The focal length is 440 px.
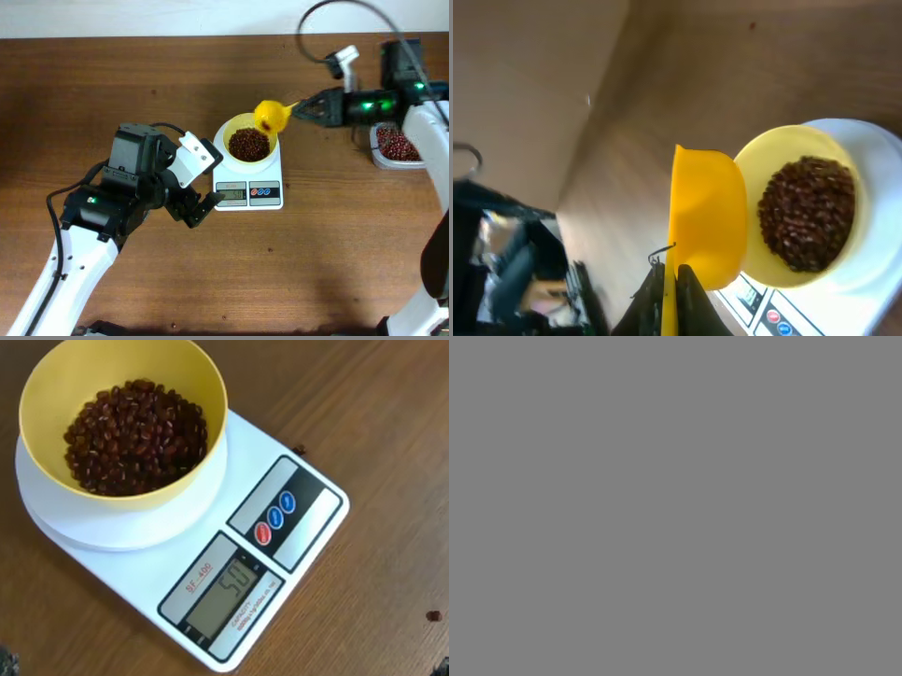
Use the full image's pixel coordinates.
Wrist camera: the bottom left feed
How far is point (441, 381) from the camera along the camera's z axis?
37.1 cm

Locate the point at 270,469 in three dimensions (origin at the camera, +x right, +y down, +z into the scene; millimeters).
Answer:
(33, -27, 313)

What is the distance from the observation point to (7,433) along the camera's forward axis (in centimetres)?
34.7

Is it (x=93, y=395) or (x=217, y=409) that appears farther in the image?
(x=93, y=395)

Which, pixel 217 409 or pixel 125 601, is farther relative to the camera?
pixel 125 601

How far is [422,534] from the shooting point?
321 mm

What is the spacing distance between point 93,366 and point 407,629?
27.5 cm

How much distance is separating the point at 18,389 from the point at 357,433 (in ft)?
0.905

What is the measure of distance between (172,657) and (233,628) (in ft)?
0.153

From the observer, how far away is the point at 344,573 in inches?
12.17

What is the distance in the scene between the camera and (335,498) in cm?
31.2

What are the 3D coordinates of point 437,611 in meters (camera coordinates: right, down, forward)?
(0.148, 0.072, 0.300)

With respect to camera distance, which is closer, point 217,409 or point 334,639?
point 217,409

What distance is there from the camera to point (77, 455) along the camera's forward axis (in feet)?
0.946

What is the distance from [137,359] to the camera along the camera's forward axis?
29.7 centimetres

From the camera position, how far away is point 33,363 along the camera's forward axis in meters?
0.373

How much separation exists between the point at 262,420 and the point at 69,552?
0.177 metres
